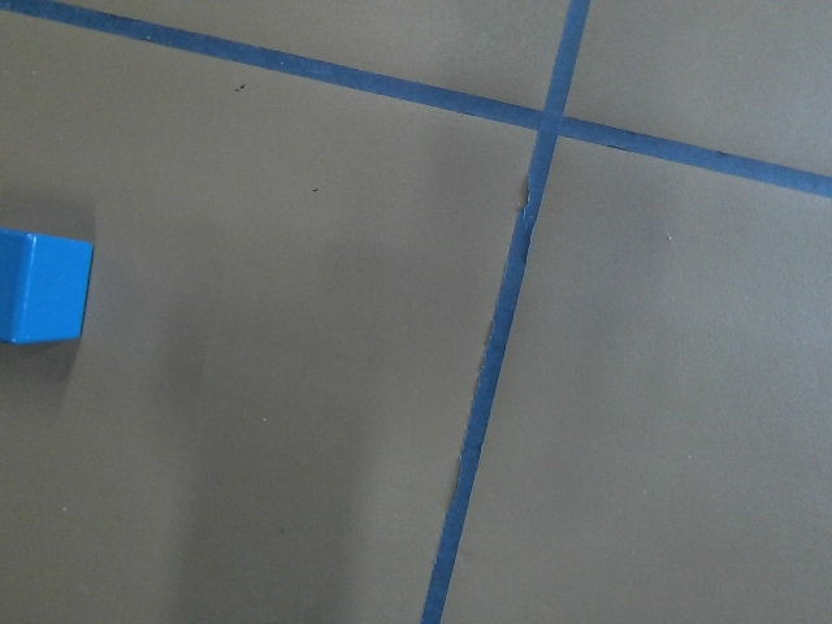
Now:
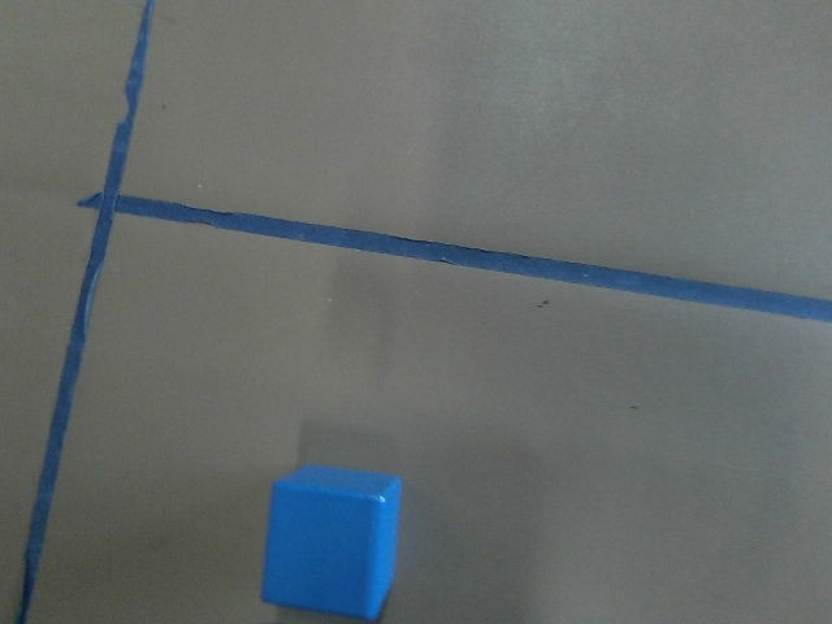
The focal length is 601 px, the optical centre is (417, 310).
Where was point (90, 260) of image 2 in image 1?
out of view
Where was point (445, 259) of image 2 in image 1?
[149, 38]
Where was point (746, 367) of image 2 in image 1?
[419, 158]
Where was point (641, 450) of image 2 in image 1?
[319, 229]
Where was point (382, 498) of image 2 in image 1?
[32, 237]
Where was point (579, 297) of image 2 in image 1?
[274, 83]
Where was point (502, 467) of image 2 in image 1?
[191, 240]
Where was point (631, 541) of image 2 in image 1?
[303, 310]
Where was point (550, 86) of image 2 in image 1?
out of view
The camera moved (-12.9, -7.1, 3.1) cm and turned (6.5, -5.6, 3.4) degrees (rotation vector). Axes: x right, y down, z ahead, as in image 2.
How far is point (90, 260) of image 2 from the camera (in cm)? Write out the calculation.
In image 1: out of view, so can't triangulate
Depth by eye ~ 33.0 cm
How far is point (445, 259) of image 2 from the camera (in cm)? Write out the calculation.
In image 1: (149, 38)
Lens distortion: small
Corrected for the turn = (149, 38) rotated by (-6.5, 5.6, -3.4) degrees = (214, 138)
Parallax in x = 214 - 445 = -231 px
Pixels from centre = 214 - 417 = -203 px
Depth = (focal length * move right - pixels from centre * move ahead) / parallax = (601 * (-12.9) - (-203) * 3.1) / (-231) = (-7752.9 - (-629.3)) / (-231) = -7123.6 / (-231) = 30.8 cm
